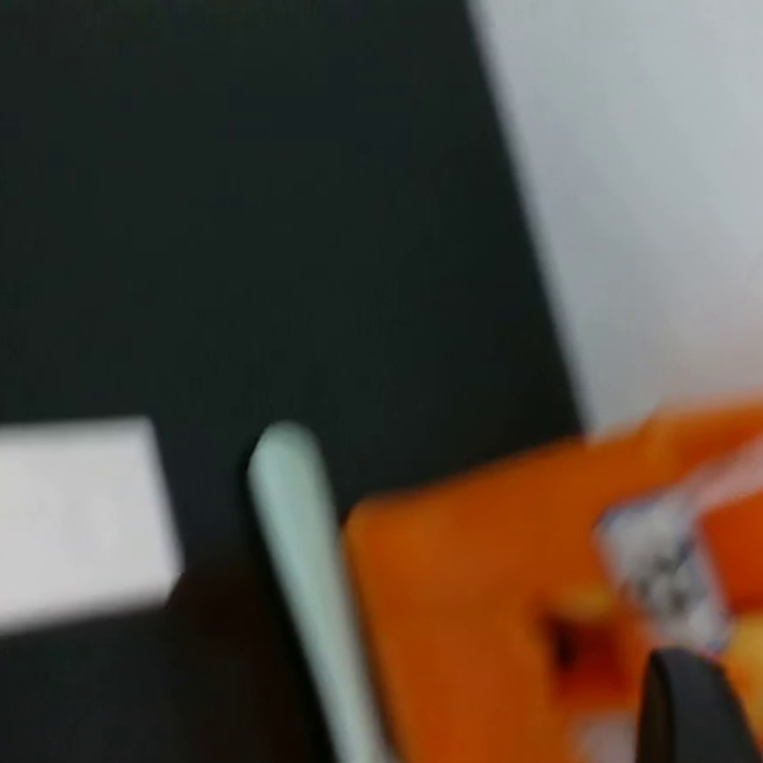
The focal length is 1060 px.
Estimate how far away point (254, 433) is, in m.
0.323
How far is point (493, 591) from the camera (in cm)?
30.1
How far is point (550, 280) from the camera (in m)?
0.418
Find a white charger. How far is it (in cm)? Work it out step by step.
Position in the image: (46, 528)
Edge pixels: (21, 428), (59, 620)
Size in pixels = sqrt((59 - 21)^2 + (620 - 428)^2) = 196 px
Real size ≈ 5.1 cm
Distance from the camera = focal length * real size / size in pixels = 1060 * 5.1 / 196 = 27.6 cm
